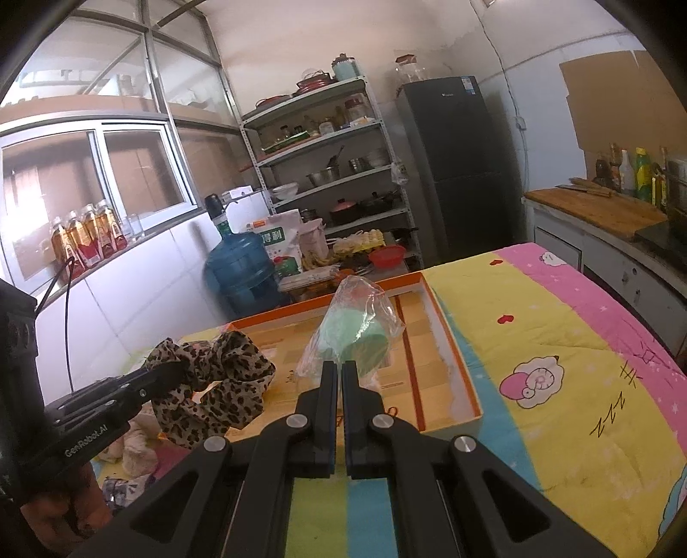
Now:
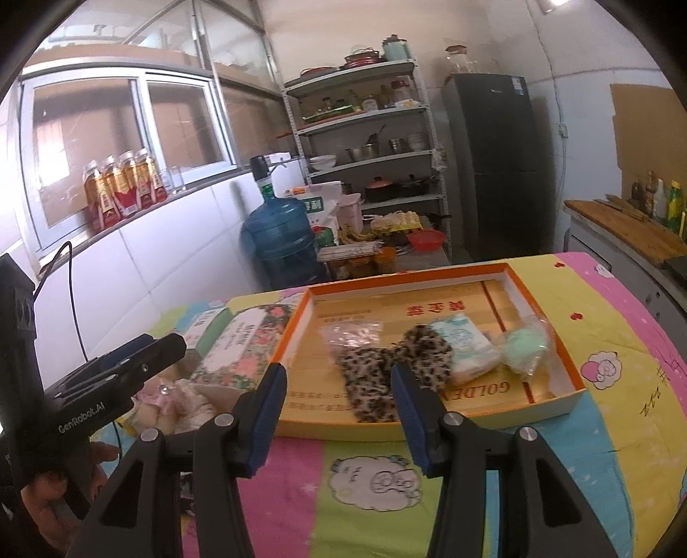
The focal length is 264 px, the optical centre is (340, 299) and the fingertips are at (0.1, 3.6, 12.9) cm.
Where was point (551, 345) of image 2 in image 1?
[455, 361]
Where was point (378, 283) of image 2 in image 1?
[298, 310]
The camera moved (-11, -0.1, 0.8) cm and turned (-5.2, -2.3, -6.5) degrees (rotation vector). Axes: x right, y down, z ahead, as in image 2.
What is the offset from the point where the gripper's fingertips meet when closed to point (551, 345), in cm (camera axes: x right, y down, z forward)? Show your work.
In image 1: (455, 361)
Lens distortion: too large to triangulate
Depth by eye ~ 19.7 cm
Right of the camera ~ 21.0 cm
Down from the camera ~ 4.5 cm
From the fingertips = (right, down, depth) - fingertips = (21.0, 4.5, 19.7) - (0.1, 3.6, 12.9) = (20.9, 0.9, 6.8) cm
If I closed now, would that point be between the fingertips? no
